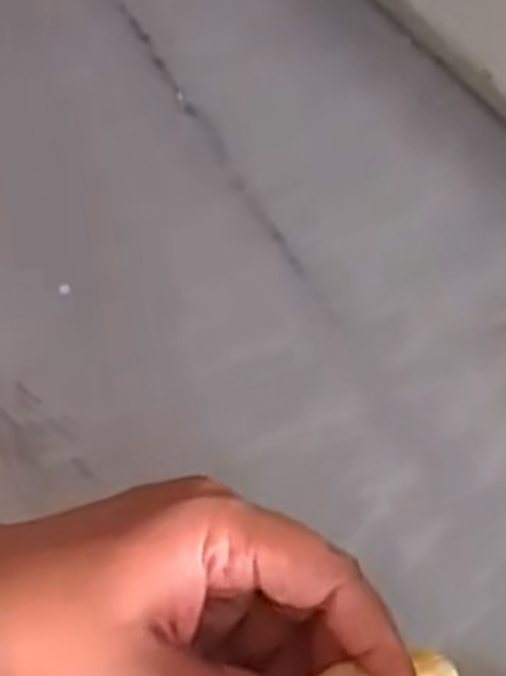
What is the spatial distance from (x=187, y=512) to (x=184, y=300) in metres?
0.158

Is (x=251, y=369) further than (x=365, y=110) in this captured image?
No

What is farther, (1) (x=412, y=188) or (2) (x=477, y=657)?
(1) (x=412, y=188)

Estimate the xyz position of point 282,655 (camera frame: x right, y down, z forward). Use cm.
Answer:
(0.9, 9.9, 33.7)

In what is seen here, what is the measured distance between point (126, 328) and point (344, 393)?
0.322 feet

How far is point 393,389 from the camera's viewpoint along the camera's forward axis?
420 millimetres

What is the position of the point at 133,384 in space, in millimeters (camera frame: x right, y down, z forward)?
(-48, 19, 428)

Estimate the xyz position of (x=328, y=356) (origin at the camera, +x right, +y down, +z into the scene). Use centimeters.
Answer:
(3.1, 0.7, 42.8)

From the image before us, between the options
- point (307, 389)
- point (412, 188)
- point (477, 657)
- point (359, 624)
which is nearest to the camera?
point (359, 624)

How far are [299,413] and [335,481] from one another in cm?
3.2

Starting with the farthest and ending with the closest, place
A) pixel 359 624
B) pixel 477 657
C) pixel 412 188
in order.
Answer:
pixel 412 188, pixel 477 657, pixel 359 624

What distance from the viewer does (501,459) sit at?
15.80 inches

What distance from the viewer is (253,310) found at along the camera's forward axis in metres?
0.440

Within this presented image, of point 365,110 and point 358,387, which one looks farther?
point 365,110

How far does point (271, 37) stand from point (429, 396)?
23.1 centimetres

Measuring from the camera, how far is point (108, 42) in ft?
1.739

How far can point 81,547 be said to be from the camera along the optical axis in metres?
0.304

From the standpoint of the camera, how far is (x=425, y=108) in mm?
509

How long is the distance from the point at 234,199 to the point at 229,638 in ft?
0.682

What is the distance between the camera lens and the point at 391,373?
0.424 m

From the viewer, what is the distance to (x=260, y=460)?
0.406 m

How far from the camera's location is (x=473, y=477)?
0.397 meters

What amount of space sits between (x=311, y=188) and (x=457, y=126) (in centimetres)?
8.1
